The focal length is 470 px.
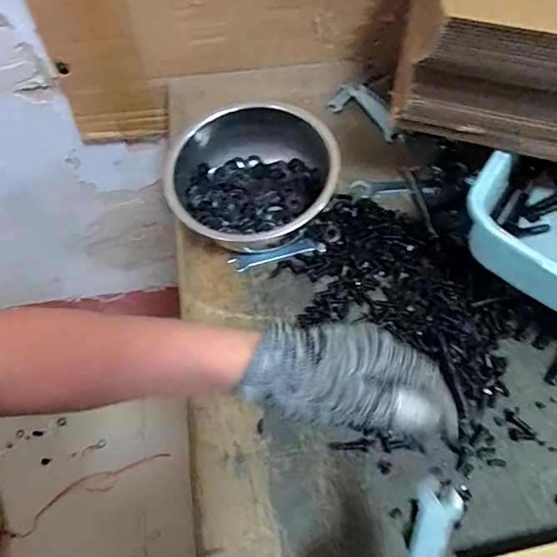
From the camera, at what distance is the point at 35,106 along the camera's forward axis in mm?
675

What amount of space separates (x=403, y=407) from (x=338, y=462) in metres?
0.13

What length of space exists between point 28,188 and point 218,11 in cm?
44.5

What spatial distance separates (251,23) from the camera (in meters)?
0.63

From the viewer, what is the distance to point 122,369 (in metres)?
0.30

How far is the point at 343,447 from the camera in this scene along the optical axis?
397mm

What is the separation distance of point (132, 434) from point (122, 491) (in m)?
0.13

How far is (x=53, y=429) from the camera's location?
1.11m

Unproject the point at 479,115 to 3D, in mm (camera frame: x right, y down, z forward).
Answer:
(181, -147, 426)

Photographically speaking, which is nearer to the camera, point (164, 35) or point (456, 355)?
point (456, 355)

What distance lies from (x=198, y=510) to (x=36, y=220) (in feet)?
2.26

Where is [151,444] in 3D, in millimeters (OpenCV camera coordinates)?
(-296, 385, 1100)

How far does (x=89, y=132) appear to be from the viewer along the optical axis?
725 mm

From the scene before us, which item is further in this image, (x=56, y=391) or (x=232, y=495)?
(x=232, y=495)

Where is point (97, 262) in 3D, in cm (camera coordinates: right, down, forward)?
(-38.2, -3.4, 99.9)

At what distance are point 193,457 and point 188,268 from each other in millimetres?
183

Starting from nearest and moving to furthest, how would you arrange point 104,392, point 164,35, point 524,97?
point 104,392
point 524,97
point 164,35

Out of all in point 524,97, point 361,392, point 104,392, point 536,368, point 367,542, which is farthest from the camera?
point 536,368

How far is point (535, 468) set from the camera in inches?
15.48

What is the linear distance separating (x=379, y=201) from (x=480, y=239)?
0.15 metres

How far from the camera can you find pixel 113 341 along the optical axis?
30.0 centimetres

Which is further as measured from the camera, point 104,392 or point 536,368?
point 536,368

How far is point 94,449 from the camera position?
1.10m
